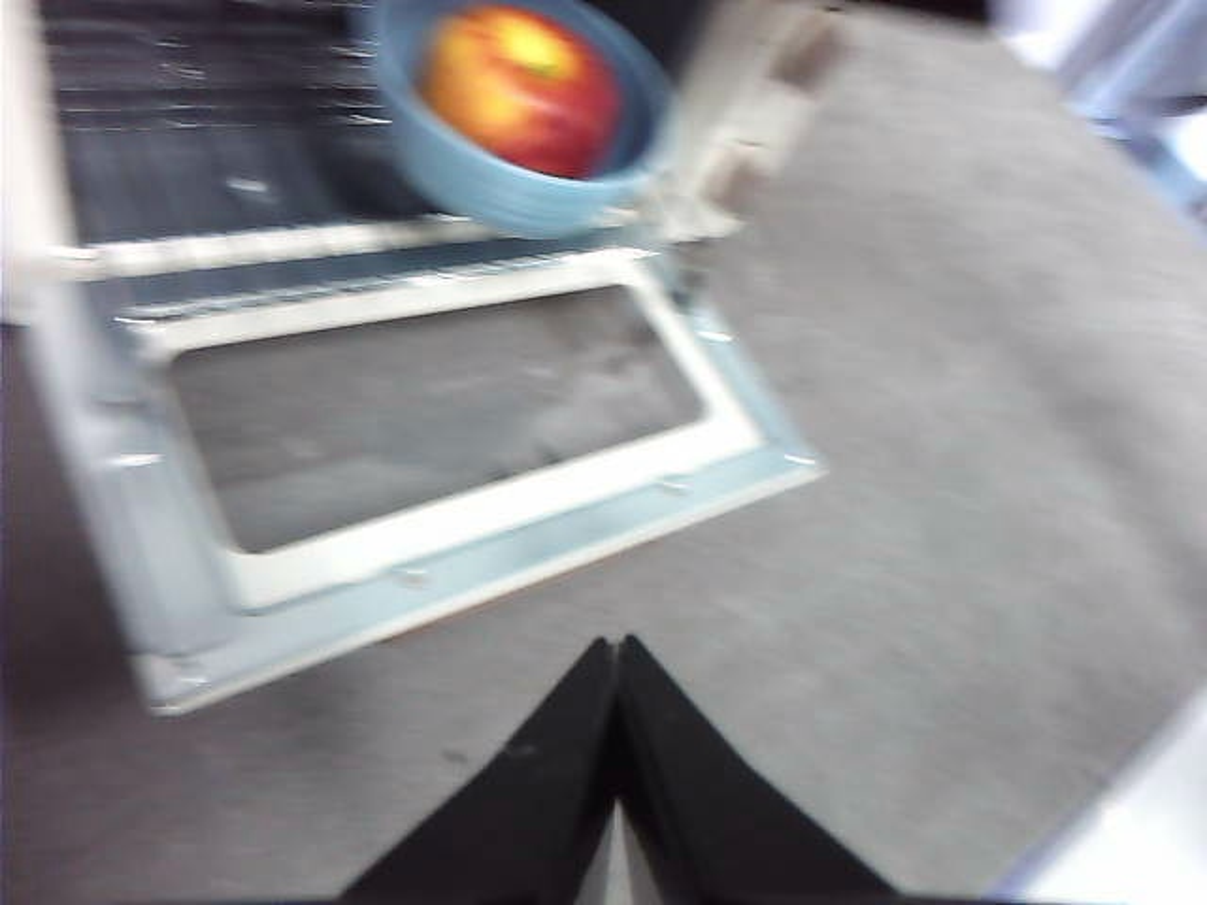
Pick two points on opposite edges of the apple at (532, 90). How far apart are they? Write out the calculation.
True size ~ 8.6 cm
Endpoints: (428, 49), (615, 124)
Size in pixels = sqrt((615 - 428)**2 + (124 - 49)**2) = 201 px
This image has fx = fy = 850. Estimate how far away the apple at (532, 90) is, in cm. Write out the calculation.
Depth = focal length * true size / size in pixels = 850 * 8.6 / 201 = 36.4 cm
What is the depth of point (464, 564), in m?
0.320
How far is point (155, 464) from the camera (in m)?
0.296
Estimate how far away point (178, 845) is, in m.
0.273
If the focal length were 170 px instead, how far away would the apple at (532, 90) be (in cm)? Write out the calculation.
Depth = focal length * true size / size in pixels = 170 * 8.6 / 201 = 7.3 cm
